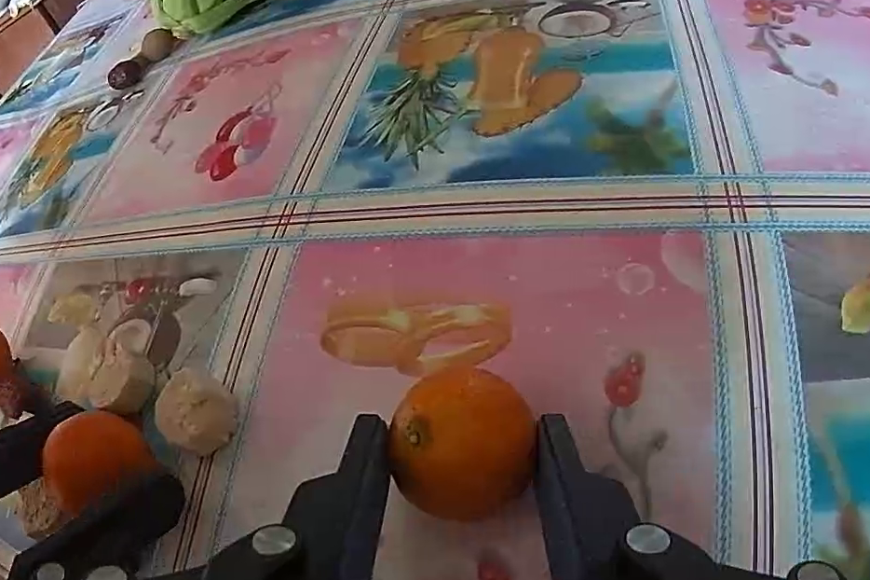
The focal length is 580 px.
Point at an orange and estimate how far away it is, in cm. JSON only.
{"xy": [464, 428], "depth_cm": 10.4}
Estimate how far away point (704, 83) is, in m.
0.17
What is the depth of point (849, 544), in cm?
9.0
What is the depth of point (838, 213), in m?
0.13
